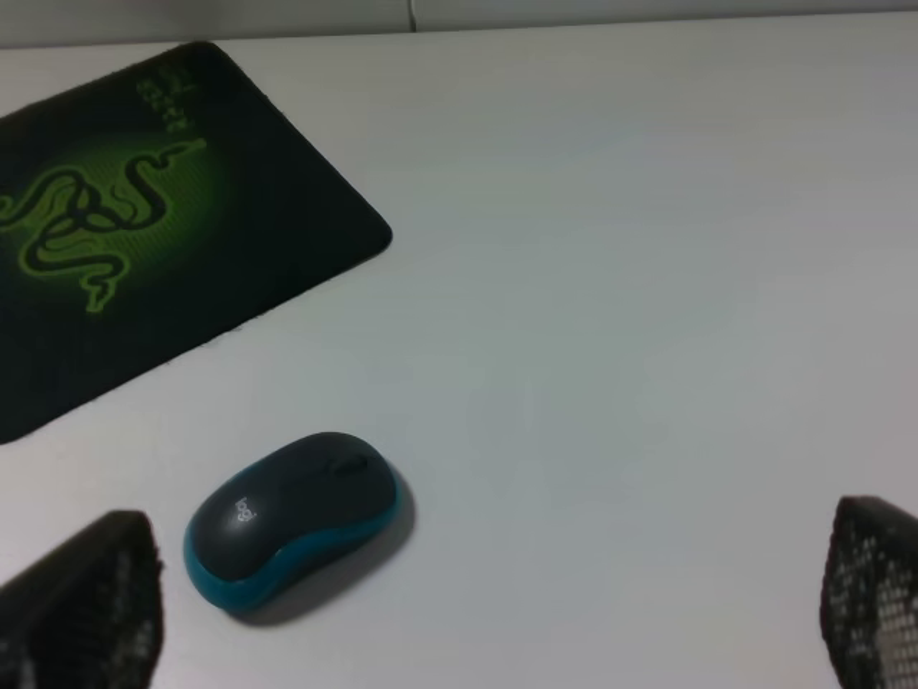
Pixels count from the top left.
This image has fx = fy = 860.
required lateral move for the mouse: left
fingertip approach offset of the mouse: 21.5 cm
